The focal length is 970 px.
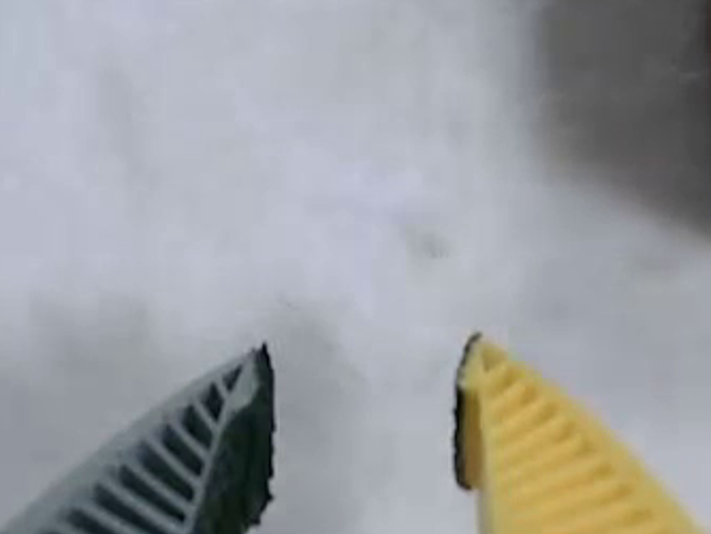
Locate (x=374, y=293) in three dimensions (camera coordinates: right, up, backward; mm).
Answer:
(3, -4, -154)

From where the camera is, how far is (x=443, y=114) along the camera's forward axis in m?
0.157

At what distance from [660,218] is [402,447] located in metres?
0.056

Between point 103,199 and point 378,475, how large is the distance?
2.45 inches

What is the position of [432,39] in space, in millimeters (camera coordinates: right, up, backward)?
(13, 37, -158)

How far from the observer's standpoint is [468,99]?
15.7 centimetres

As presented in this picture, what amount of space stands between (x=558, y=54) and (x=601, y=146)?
0.056ft

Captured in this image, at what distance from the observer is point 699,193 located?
0.528 ft

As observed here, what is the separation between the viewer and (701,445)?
15.5cm

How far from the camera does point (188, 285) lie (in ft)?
0.506

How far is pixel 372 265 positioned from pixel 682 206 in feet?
0.170

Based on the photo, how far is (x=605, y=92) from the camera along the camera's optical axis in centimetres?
16.3

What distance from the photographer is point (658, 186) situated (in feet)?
0.529

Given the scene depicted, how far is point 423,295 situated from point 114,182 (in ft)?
0.176

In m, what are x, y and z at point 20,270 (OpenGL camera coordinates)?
(-0.055, -0.001, -0.157)

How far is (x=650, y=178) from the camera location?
16.2 centimetres

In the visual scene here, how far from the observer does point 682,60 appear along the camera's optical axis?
164 mm
